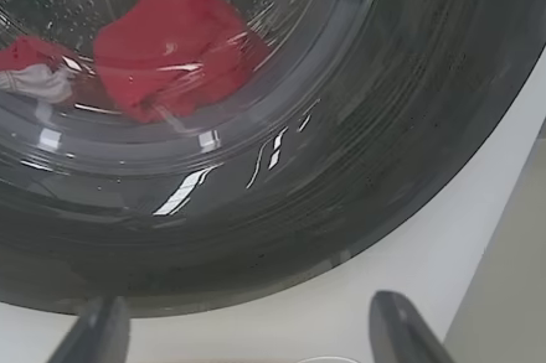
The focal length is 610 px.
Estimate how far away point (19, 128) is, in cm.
40.3
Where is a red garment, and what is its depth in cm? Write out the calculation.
Location: (178, 55)
Opposite edges: (116, 103), (230, 6)
Apparent size = √((230 - 116)² + (103 - 6)²) = 150 px
Physical size ≈ 11.2 cm
Distance = focal length × physical size / apparent size = 610 × 11.2 / 150 = 45.5 cm
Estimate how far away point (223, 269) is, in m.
0.417
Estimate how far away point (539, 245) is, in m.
1.027
